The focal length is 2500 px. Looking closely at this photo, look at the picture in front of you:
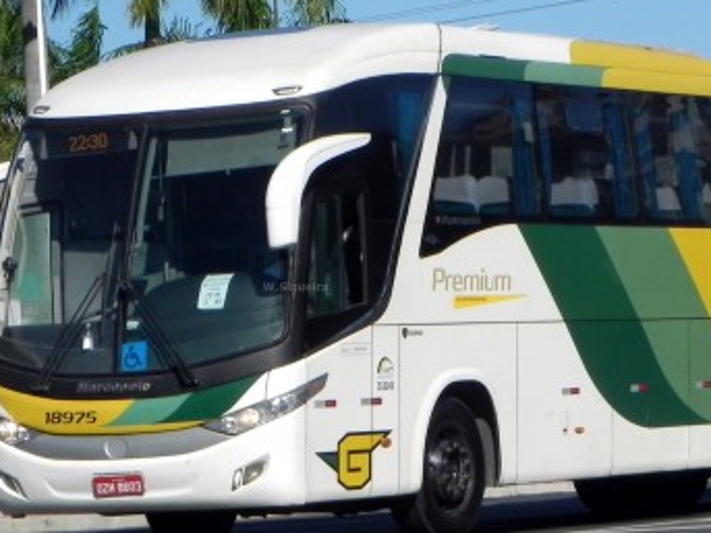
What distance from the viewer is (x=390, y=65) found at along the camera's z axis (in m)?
19.3

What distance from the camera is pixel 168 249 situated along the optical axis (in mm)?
18286

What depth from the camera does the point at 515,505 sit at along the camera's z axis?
2746 cm

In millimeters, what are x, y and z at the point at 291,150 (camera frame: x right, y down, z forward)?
(-471, -852, 18338)

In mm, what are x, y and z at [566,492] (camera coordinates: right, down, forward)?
(2590, 2769, 30528)

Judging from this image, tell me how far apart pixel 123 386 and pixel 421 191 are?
9.26 feet

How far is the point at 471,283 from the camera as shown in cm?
1986

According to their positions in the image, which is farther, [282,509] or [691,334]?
[691,334]

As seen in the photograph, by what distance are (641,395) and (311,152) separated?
195 inches

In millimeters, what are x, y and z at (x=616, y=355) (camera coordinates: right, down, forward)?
(2247, 768, 21421)

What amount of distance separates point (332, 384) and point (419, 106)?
2.43 metres

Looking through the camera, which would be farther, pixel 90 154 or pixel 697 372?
pixel 697 372

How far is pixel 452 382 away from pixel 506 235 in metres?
1.35

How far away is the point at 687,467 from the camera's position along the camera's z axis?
22138 mm

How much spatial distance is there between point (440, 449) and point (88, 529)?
23.1ft

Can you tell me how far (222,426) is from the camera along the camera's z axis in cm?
1809

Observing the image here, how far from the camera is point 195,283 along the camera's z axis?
18.2m

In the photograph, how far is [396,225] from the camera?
62.4 ft

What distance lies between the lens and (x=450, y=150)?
1965cm

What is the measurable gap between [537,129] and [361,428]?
3303 mm
